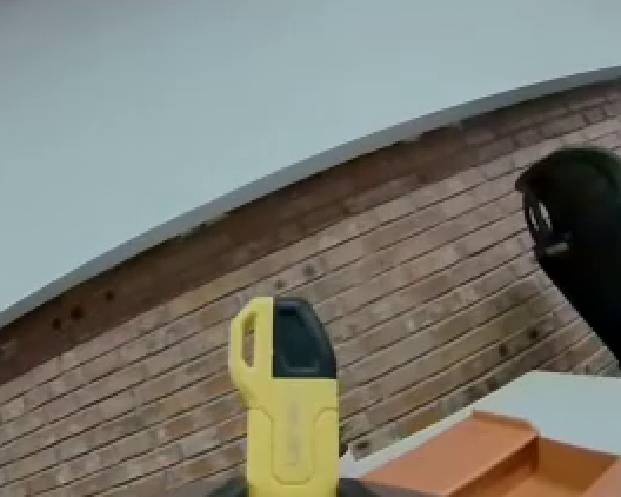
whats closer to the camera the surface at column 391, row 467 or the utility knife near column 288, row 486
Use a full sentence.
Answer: In the comparison between the surface at column 391, row 467 and the utility knife near column 288, row 486, the closer to the camera is the utility knife near column 288, row 486.
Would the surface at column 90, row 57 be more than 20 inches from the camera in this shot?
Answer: Yep.
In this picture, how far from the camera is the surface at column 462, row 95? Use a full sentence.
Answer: The z-distance from the camera to the surface at column 462, row 95 is 37.2 inches.
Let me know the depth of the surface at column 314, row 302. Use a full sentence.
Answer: The distance from the camera to the surface at column 314, row 302 comes out to 35.6 inches.
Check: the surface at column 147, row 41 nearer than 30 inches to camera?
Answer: Nope.
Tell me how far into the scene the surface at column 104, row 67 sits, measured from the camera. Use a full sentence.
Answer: The camera depth at the surface at column 104, row 67 is 37.7 inches.
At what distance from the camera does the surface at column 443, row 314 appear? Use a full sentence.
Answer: From the lens, the surface at column 443, row 314 is about 35.4 inches away.
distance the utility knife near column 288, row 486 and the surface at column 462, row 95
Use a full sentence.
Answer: Between the utility knife near column 288, row 486 and the surface at column 462, row 95, the distance is 42.5 inches.
